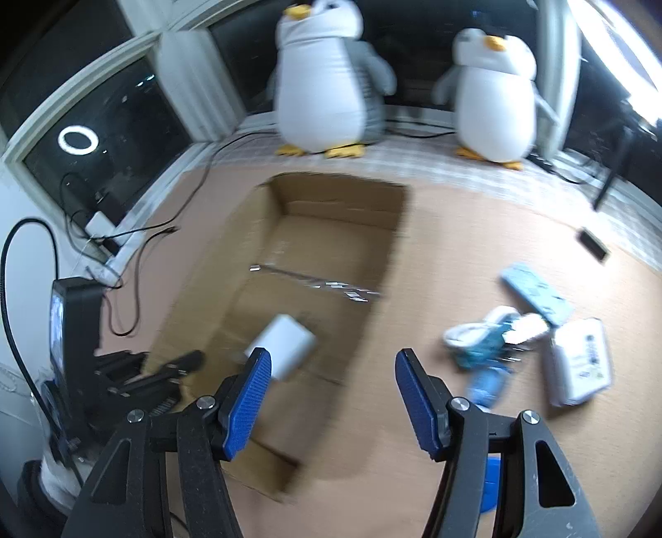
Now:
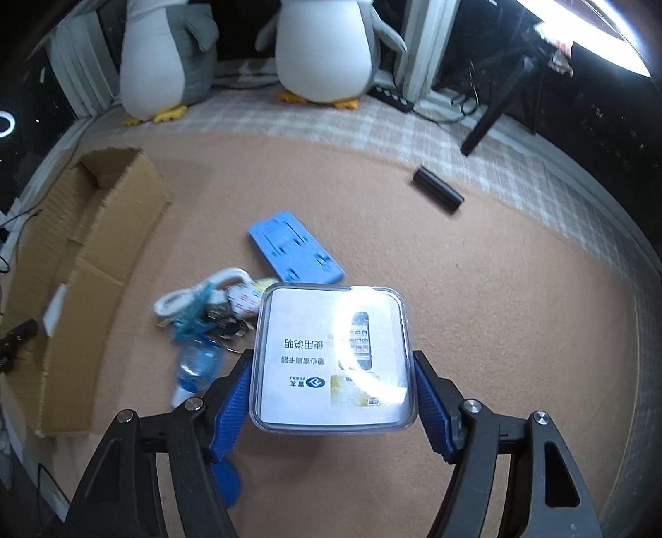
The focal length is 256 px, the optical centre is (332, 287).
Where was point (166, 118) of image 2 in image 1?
[344, 154]
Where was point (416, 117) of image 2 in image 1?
[558, 178]
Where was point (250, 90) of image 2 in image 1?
[421, 139]
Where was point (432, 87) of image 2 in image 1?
[562, 149]
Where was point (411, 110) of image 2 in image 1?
[553, 171]
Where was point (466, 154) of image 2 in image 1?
[595, 210]
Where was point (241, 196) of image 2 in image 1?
[481, 245]
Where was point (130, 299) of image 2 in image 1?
[394, 335]
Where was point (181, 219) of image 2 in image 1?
[432, 260]
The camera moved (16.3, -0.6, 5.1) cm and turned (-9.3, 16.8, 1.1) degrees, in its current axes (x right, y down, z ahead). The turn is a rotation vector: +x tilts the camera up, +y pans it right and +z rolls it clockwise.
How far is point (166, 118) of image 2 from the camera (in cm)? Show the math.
In image 1: (344, 154)
Lens distortion: too large to triangulate
Estimated depth ≈ 25.6 cm
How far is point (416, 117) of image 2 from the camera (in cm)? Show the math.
In image 1: (558, 178)
Lens distortion: too large to triangulate
Estimated depth ≈ 26.7 cm
